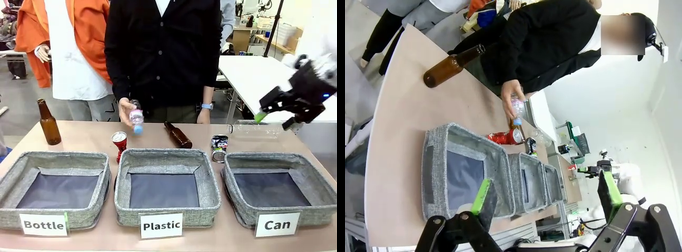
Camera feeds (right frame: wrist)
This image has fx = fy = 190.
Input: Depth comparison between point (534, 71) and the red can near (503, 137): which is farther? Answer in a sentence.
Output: My answer is point (534, 71).
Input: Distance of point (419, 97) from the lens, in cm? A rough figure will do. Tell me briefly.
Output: Depth: 46 centimeters.
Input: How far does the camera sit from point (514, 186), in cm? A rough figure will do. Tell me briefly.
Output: Approximately 62 centimeters.
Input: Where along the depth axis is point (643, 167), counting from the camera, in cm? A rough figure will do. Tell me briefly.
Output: 318 centimeters from the camera.
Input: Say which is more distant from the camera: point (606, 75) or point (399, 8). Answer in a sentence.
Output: That would be point (606, 75).
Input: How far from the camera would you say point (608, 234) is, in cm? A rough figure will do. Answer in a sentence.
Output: Its depth is about 7 centimeters.
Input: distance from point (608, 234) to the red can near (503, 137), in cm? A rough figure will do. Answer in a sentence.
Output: It's about 60 centimeters.
